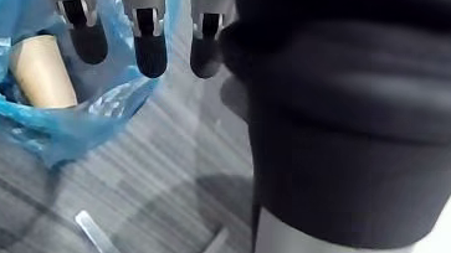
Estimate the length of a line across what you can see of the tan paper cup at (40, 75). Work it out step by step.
Physical size ≈ 6.4 cm
Edges: (18, 83), (64, 67)
Size in pixels = √((64 - 18)² + (83 - 67)²) = 49 px
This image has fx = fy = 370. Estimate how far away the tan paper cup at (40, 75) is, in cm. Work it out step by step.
Depth = focal length · physical size / size in pixels = 370 · 6.4 / 49 = 48.3 cm
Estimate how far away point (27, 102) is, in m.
0.526
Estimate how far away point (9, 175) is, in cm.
56.4
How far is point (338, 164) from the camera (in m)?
0.063
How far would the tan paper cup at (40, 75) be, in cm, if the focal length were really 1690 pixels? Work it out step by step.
Depth = focal length · physical size / size in pixels = 1690 · 6.4 / 49 = 220.7 cm
